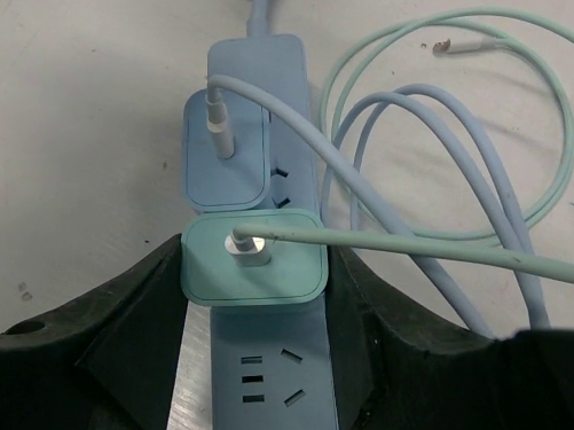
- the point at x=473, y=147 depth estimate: 20.8 cm.
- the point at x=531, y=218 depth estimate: 19.8 cm.
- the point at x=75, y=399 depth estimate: 6.5 cm.
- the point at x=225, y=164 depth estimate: 13.3 cm.
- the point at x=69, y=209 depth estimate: 20.3 cm.
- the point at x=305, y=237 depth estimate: 11.4 cm.
